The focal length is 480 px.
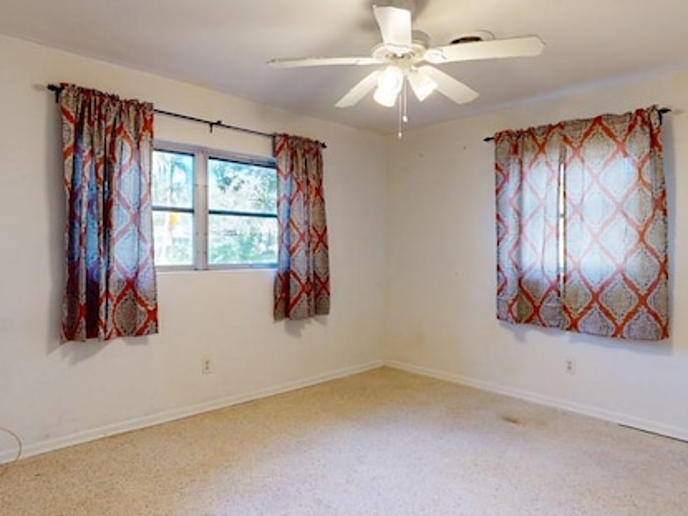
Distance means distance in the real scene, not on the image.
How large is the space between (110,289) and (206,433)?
42.2 inches

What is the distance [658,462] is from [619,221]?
145cm

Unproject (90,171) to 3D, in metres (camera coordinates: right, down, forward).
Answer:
(-1.46, -0.50, 2.82)

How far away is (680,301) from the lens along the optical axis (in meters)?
2.98

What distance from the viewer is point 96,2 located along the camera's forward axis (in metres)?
2.25

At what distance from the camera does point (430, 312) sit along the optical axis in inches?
175

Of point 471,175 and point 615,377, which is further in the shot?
point 471,175

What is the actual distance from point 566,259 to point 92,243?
3.11m

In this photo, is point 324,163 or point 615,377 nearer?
point 615,377

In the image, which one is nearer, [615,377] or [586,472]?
[586,472]

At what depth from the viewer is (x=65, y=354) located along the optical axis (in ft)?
9.57

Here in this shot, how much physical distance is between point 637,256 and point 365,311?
7.77 feet

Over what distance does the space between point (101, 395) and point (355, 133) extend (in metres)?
2.94

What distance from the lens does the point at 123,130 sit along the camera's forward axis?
9.75 feet

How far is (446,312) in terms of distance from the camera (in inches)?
169

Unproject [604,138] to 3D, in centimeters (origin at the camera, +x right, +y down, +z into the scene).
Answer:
(177, -82, 318)

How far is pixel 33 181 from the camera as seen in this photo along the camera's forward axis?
2.76 metres

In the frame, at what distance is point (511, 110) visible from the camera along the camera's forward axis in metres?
3.77

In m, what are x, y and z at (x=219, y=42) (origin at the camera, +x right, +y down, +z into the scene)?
(-0.69, -1.20, 2.65)

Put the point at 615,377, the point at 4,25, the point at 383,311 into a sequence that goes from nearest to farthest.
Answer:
the point at 4,25 < the point at 615,377 < the point at 383,311

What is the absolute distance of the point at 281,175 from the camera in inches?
150

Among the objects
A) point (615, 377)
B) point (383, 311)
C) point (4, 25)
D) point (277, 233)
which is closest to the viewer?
point (4, 25)

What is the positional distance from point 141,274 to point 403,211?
2480 mm
